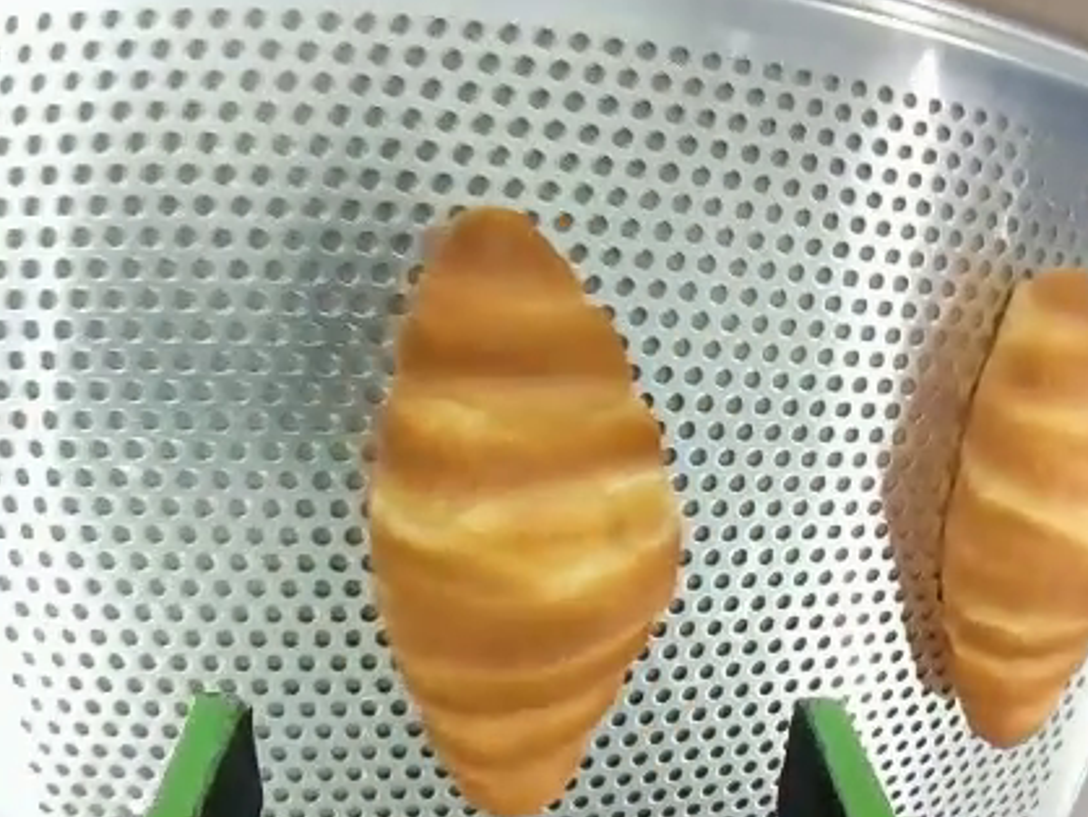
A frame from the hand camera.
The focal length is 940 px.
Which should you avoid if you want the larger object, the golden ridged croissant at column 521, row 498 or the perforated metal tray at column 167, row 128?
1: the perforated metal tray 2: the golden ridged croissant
2

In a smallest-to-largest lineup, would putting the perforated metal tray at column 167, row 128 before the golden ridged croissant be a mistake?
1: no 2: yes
2

